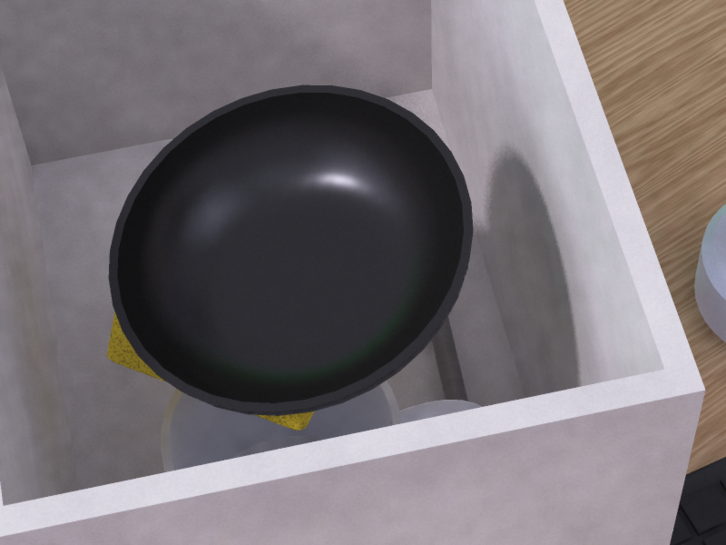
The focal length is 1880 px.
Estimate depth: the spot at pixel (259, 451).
75 centimeters.
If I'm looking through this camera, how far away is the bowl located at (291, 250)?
63 centimeters.
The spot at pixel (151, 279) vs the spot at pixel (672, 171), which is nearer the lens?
The spot at pixel (151, 279).
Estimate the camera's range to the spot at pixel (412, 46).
82 centimeters.
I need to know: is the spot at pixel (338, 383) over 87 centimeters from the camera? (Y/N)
N.
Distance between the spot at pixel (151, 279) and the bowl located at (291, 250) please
5 centimeters.
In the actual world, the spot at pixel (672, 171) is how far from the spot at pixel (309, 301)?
26 centimeters.
